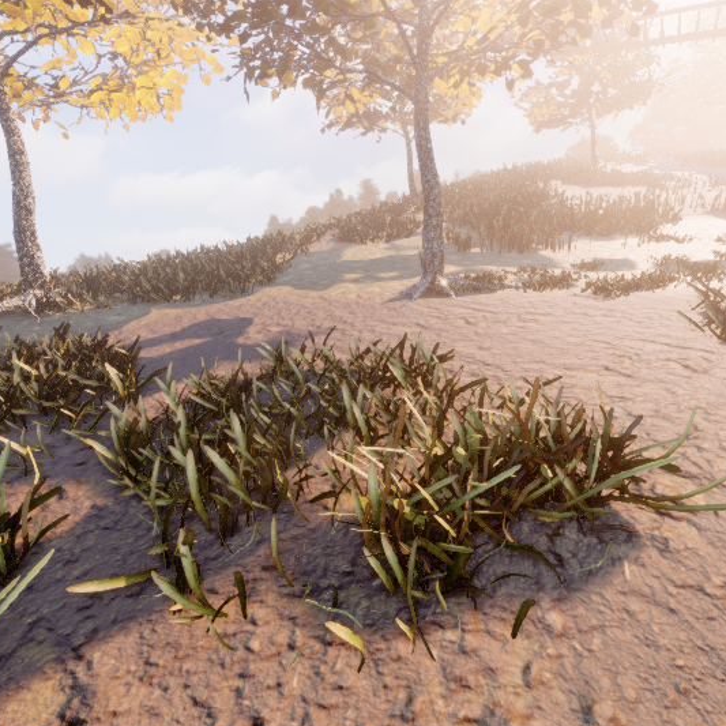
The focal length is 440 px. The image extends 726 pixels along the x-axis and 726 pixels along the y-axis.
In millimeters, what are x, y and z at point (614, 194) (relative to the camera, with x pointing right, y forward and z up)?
(16945, 28154, 11396)

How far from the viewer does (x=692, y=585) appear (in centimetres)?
357

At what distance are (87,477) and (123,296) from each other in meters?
12.6

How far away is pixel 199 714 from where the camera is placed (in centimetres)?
298

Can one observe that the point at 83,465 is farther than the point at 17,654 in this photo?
Yes

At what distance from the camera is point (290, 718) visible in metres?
2.90

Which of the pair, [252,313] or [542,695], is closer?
[542,695]

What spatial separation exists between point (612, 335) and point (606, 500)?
20.3 feet

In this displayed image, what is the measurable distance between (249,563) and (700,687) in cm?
357

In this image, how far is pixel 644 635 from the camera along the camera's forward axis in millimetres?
3233

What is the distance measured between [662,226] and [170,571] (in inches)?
976

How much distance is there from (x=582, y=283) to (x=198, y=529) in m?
13.4

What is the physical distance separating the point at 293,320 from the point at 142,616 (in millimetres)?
9871

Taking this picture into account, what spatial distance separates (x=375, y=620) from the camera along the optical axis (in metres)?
3.47

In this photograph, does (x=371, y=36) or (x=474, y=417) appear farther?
(x=371, y=36)

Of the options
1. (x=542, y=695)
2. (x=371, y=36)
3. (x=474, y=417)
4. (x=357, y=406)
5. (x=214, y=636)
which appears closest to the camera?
(x=542, y=695)

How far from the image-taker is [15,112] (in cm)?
1651

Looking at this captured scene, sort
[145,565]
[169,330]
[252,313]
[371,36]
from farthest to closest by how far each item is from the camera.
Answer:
[371,36], [252,313], [169,330], [145,565]

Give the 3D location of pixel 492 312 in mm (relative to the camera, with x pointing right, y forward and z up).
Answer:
(3596, 11879, 1421)

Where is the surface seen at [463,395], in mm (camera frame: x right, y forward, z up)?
(1606, 6867, -502)

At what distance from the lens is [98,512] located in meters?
5.22

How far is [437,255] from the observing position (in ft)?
48.1

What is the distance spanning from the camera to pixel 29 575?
10.3 ft
